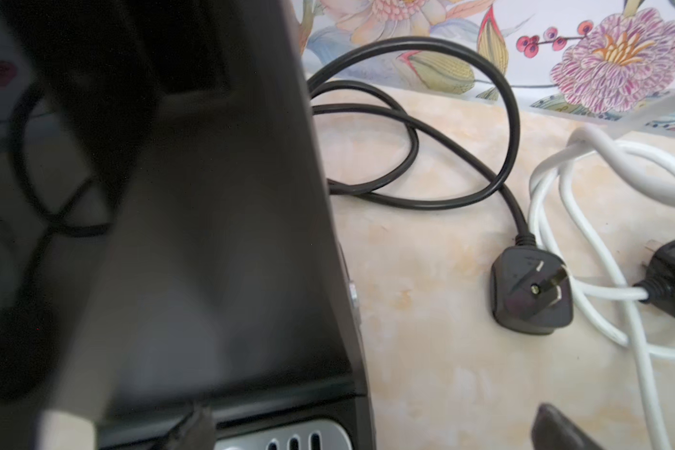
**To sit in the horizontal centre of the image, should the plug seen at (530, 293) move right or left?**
left

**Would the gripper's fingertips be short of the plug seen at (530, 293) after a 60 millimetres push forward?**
yes

